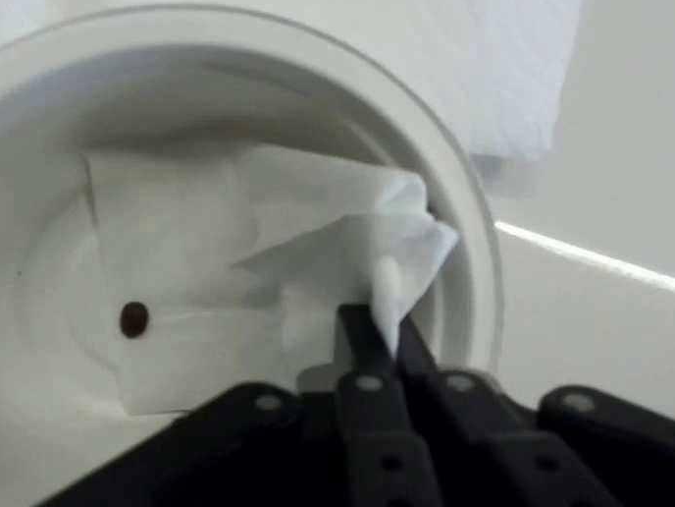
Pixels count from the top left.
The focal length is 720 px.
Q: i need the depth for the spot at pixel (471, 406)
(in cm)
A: 12.4
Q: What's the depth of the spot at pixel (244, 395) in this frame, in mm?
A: 120
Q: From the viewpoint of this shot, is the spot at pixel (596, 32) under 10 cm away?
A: no
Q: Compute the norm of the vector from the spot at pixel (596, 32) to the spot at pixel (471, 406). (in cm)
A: 15.5
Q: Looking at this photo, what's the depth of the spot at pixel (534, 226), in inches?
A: 9.8
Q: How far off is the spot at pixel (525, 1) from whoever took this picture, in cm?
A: 22.2
